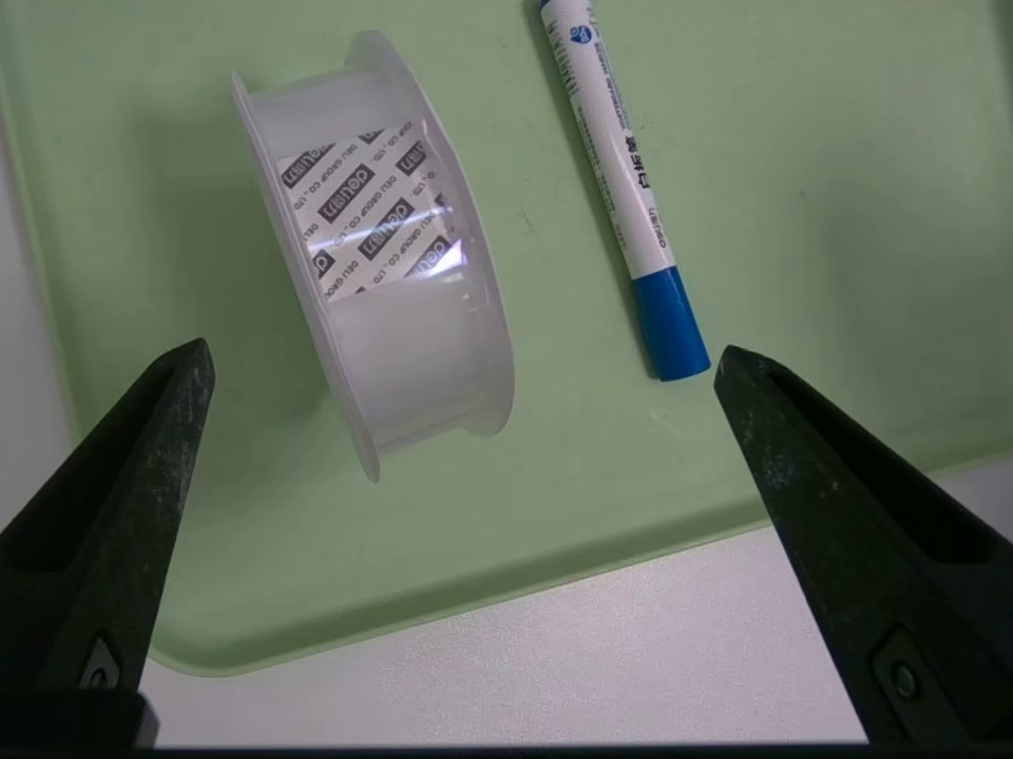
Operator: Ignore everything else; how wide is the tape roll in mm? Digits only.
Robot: 39
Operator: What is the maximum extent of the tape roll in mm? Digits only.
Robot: 81
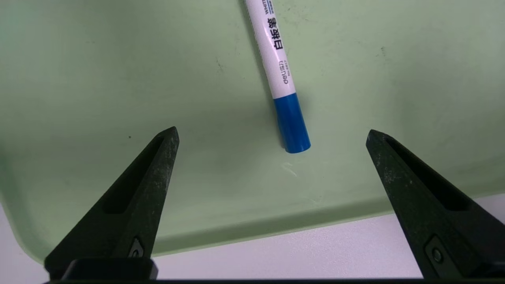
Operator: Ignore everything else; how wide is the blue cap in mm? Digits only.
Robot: 17
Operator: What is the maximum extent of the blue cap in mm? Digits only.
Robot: 38
